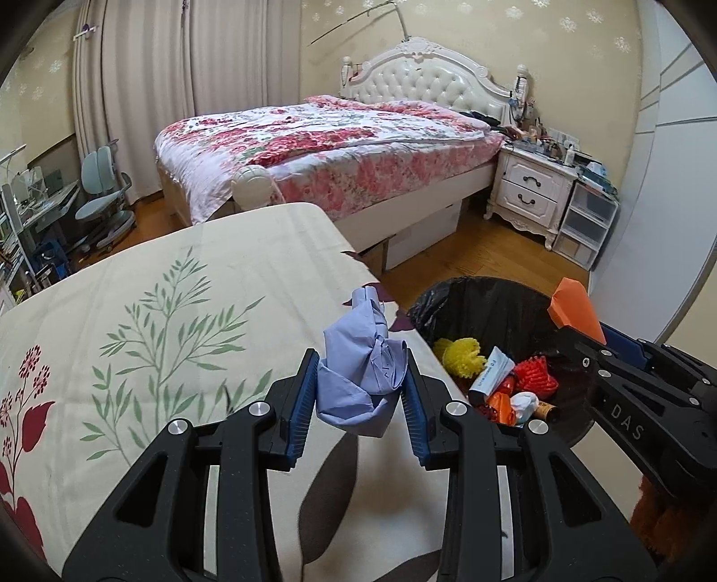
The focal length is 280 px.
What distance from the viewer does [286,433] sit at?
6.9 cm

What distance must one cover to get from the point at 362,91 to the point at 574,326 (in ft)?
9.62

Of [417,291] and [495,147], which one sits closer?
[417,291]

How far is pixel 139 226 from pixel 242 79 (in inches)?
70.65

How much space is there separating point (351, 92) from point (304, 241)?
2.88 m

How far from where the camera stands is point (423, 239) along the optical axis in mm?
1360

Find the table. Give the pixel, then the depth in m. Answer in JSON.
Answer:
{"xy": [179, 314], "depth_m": 0.212}

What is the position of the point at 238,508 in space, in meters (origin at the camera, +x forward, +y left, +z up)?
(0.039, 0.025, -0.045)

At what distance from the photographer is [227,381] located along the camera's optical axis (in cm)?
16.8

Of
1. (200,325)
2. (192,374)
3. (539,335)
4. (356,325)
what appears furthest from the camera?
(539,335)

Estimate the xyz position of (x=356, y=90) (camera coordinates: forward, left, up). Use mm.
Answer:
(2318, 34, 2050)

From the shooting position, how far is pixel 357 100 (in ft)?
7.73

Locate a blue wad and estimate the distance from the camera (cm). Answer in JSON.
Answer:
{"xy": [363, 372], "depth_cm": 10.1}

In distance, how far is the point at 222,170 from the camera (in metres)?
0.56

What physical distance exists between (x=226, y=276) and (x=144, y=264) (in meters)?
0.14

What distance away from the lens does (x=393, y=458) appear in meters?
0.14

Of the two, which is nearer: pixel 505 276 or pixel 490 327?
pixel 490 327

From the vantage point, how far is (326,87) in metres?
2.61

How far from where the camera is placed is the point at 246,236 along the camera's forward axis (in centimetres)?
31.1
